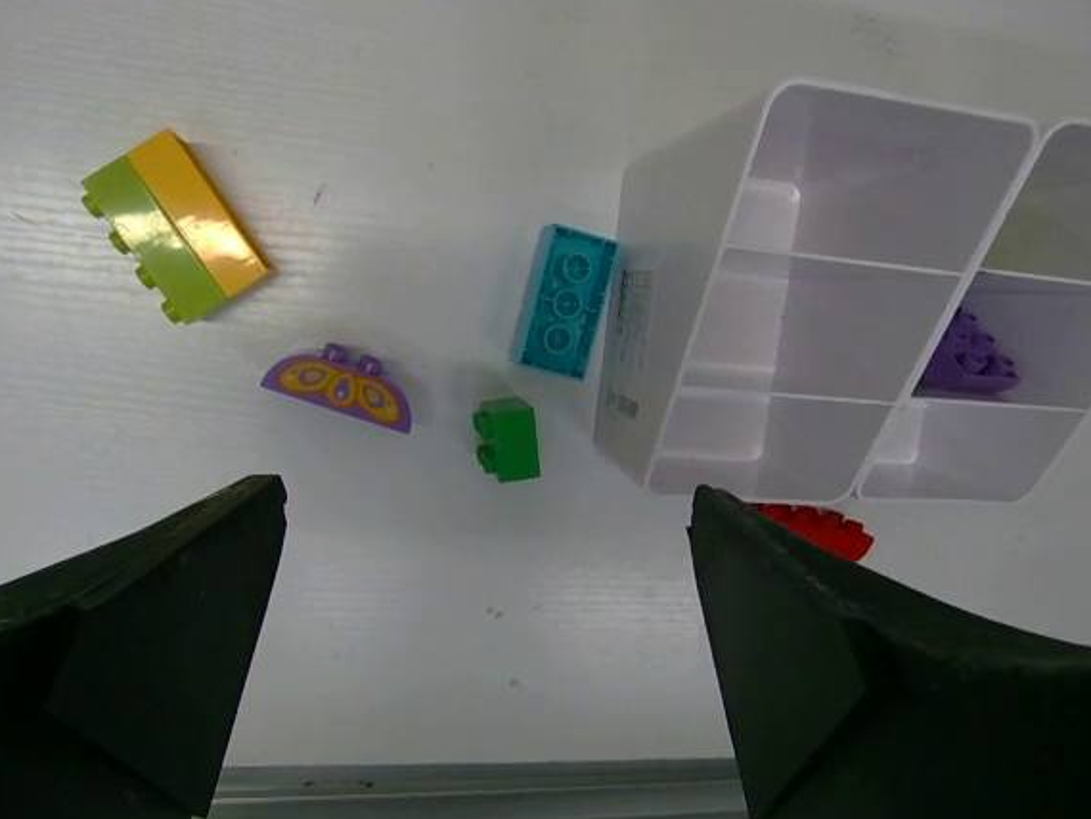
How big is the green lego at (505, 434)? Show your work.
Real span ≈ 3.7 cm
Opposite edges: (501, 398), (511, 481)
Span in pixels = √((511 − 501)² + (481 − 398)²) = 84 px
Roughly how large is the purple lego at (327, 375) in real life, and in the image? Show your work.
Real span ≈ 5.3 cm
Opposite edges: (283, 360), (408, 402)
Span in pixels = √((408 − 283)² + (402 − 360)²) = 132 px
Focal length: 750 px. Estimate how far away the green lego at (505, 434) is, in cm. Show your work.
Distance = focal length × real span / span in pixels = 750 × 3.7 / 84 = 33.0 cm
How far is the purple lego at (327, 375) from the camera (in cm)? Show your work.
Distance = focal length × real span / span in pixels = 750 × 5.3 / 132 = 30.1 cm
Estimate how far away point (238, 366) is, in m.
0.328
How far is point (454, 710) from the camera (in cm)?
37.8
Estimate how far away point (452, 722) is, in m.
0.379
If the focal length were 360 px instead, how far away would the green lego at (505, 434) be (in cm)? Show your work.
Distance = focal length × real span / span in pixels = 360 × 3.7 / 84 = 15.9 cm
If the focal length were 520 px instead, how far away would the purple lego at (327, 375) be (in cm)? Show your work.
Distance = focal length × real span / span in pixels = 520 × 5.3 / 132 = 20.9 cm
